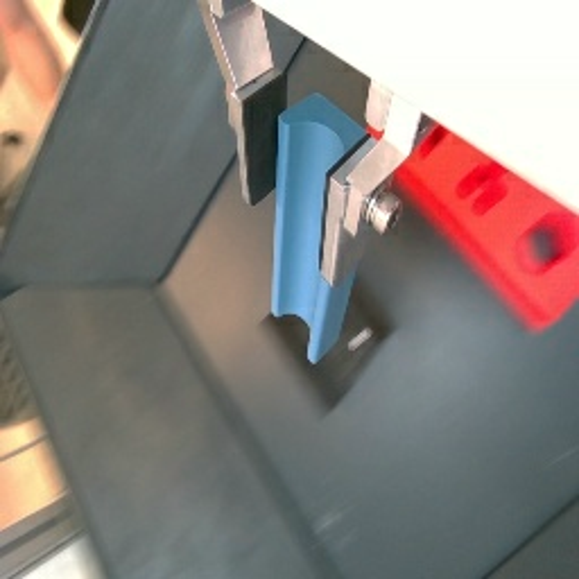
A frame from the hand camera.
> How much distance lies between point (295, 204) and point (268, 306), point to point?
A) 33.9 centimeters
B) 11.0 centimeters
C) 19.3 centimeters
A
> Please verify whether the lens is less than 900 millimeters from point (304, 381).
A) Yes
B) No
A
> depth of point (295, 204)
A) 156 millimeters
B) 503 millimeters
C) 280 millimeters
A
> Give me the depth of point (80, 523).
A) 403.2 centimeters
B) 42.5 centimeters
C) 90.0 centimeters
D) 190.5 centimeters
B
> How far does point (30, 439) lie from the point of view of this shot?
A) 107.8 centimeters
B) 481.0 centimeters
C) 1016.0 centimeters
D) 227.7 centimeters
A
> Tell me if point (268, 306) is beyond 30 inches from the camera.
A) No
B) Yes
A
